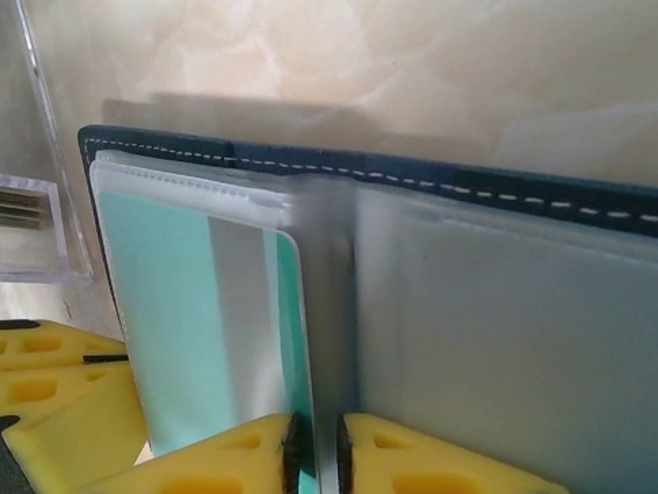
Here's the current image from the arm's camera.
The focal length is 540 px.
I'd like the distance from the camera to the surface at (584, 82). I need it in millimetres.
About 58 mm.
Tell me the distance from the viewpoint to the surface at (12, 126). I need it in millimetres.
About 156 mm.
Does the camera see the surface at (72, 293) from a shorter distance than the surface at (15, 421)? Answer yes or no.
No.
